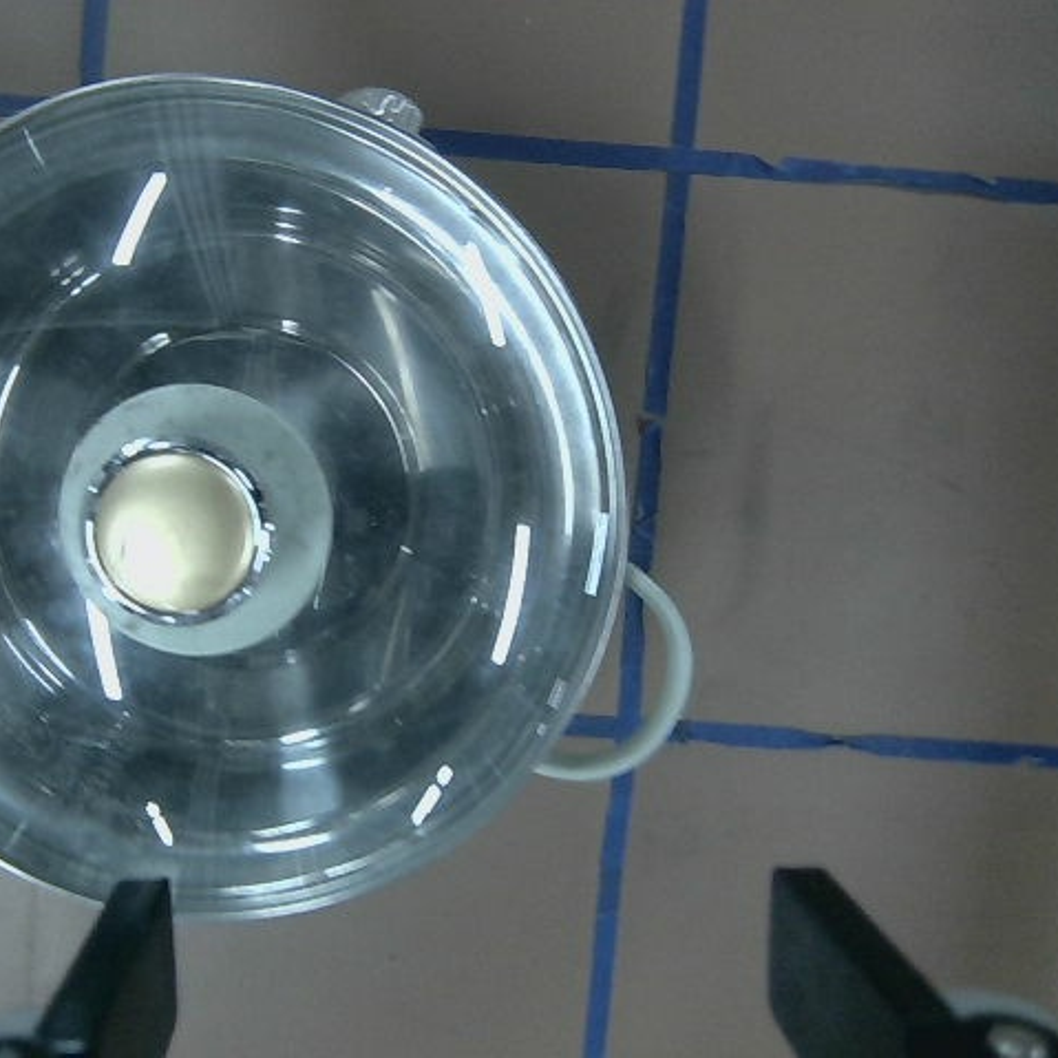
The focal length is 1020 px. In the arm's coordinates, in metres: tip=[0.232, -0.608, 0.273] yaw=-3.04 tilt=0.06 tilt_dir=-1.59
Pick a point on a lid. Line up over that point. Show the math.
Lid: at (204, 517)
Spot straight below the gripper: (416, 641)
Offset right in the image ~ -0.053 m
Offset up in the image ~ 0.059 m
Image right, in the arm's axes = (cos(yaw), sin(yaw)) = (cos(-3.04), sin(-3.04)) = (-0.995, -0.101)
Image up, in the arm's axes = (-sin(yaw), cos(yaw)) = (0.101, -0.995)
Move = offset right * image right + offset up * image up = -0.053 * (-0.995, -0.101) + 0.059 * (0.101, -0.995) = (0.059, -0.053) m
Target = tip + move = (0.232, -0.608) + (0.059, -0.053) = (0.291, -0.661) m
Distance to move = sqrt(0.059**2 + (-0.053)**2) = 0.079 m
Lined up already (within 0.02 m)? 0.079 >= 0.02, so no
